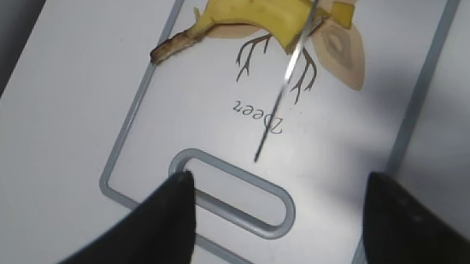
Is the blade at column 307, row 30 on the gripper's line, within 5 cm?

yes

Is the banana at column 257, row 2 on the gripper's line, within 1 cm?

no

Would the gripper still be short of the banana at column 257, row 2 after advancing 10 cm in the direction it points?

yes

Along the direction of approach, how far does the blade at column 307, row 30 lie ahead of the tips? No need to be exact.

roughly 22 cm

